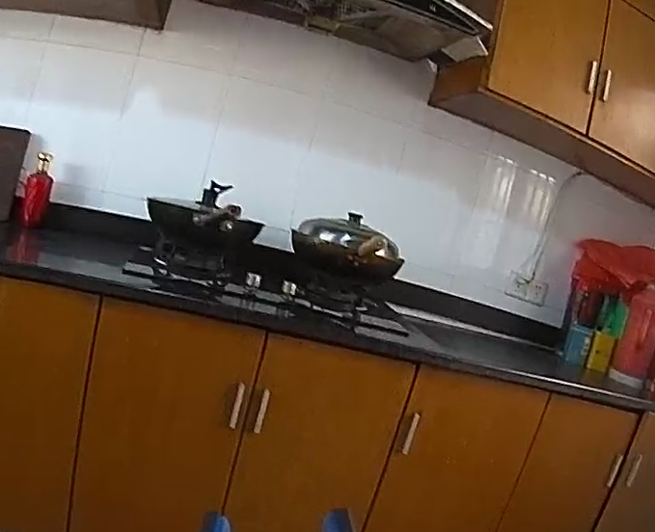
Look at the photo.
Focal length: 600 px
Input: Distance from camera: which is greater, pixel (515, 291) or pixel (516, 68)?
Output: pixel (515, 291)
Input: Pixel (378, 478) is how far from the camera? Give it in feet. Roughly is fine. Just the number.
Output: 5
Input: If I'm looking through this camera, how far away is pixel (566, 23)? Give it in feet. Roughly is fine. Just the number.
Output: 5
